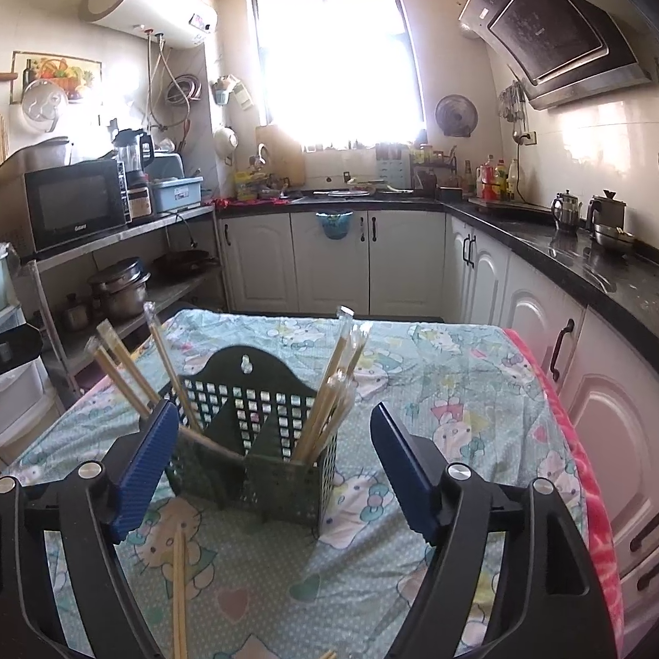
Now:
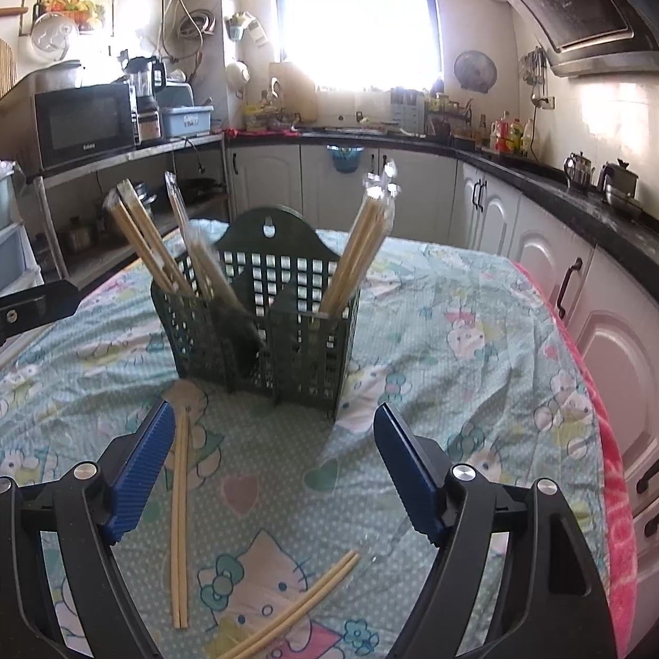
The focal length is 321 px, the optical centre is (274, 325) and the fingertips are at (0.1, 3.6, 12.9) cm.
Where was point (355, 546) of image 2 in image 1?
[334, 646]
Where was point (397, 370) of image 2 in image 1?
[380, 481]
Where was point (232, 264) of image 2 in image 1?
[216, 395]
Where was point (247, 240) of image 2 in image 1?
[227, 375]
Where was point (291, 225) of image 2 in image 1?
[267, 363]
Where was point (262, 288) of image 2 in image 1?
[245, 417]
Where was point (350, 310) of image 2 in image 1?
[327, 446]
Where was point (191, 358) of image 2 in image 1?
[183, 478]
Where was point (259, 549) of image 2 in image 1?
[249, 649]
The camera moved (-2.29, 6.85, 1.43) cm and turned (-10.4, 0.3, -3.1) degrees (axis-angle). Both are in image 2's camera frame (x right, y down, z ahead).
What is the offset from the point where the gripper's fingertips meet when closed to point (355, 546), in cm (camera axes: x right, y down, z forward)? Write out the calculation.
Match in image 1: (334, 646)
Lens distortion: large, but it mostly cancels out here
Corrected for the turn = (334, 646) rotated by (10.4, -0.3, 3.1) degrees = (310, 548)
Parallax in x = 310 − 355 = -45 px
Pixels from centre = 310 − 274 = 36 px
Depth = (focal length × move right − pixels from centre × move ahead) / parallax = (321 × (-2.29) − 36 × 1.43) / (-45) = (-735.09 − 51.48) / (-45) = -786.57 / (-45) = 17.5 cm
Right of the camera ≈ 5.5 cm
Down from the camera ≈ 15.1 cm
From the fingertips = (right, down, depth) − fingertips = (5.5, 15.1, 17.5) − (0.1, 3.6, 12.9) = (5.4, 11.5, 4.6) cm
Would closing now pinch that exact spot? no
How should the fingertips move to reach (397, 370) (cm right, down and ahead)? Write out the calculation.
Match in image 1: (380, 481)
Lens distortion: too large to triangulate
Depth ≈ 31.5 cm
Right of the camera ≈ 12.8 cm
Down from the camera ≈ 4.7 cm
From the fingertips = (right, down, depth) − fingertips = (12.8, 4.7, 31.5) − (0.1, 3.6, 12.9) = (12.7, 1.1, 18.6) cm
Would closing now pinch that exact spot? no
